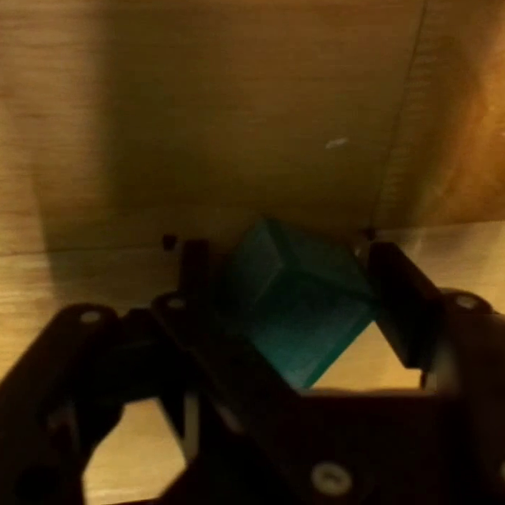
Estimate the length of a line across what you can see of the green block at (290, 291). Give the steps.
Physical size ≈ 4.3 cm
Endpoints: (237, 246), (350, 343)
Apparent size = √((350 - 237)² + (343 - 246)²) = 149 px
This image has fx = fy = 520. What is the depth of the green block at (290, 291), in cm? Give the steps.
Depth = focal length × physical size / apparent size = 520 × 4.3 / 149 = 15.0 cm
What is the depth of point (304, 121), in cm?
14.1
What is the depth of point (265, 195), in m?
0.153
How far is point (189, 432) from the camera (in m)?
0.104
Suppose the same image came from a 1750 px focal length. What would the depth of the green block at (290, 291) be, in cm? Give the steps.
Depth = focal length × physical size / apparent size = 1750 × 4.3 / 149 = 50.5 cm
